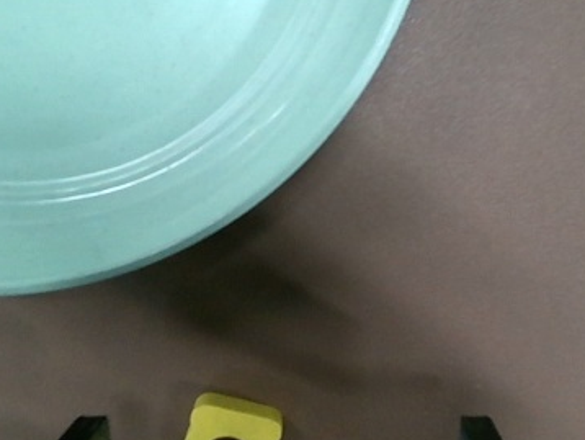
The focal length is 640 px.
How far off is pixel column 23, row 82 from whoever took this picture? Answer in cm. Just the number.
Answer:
15.2
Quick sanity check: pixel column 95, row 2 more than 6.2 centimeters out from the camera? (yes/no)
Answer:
Yes
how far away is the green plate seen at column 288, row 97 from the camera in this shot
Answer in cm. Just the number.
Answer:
14.1
